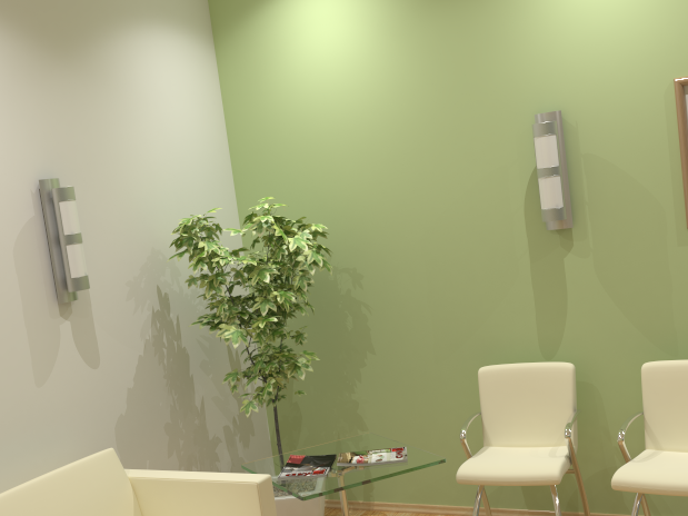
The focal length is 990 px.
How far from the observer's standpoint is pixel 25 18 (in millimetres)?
4535

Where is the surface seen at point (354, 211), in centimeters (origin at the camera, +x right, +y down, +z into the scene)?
(5, -26, 558)

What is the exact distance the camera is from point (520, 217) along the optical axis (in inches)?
203

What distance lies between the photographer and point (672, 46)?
473 centimetres

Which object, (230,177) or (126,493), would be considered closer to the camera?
(126,493)

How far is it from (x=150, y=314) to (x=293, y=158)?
4.19 feet

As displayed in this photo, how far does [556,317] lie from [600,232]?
0.49 m

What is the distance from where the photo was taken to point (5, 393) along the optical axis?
13.8 feet

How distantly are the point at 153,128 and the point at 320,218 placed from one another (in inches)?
42.4

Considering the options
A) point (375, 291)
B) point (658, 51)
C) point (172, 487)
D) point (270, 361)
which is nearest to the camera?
point (172, 487)

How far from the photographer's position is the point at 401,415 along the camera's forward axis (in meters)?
5.60

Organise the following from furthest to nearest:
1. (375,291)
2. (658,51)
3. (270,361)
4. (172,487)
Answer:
(375,291), (270,361), (658,51), (172,487)

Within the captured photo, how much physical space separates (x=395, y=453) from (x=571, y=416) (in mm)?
882

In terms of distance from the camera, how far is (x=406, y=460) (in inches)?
177

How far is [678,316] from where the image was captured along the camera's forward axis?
485 cm

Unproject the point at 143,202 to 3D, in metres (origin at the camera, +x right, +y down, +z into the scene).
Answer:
(-1.06, -0.29, 5.17)

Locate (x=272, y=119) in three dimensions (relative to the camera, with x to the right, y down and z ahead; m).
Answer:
(-0.42, -0.80, 5.75)

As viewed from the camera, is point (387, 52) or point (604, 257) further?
point (387, 52)

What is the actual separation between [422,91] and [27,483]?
285cm

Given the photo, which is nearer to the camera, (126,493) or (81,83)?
(126,493)

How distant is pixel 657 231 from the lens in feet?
15.9

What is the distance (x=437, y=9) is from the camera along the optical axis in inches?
206

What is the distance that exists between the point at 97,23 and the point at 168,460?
2.29 metres
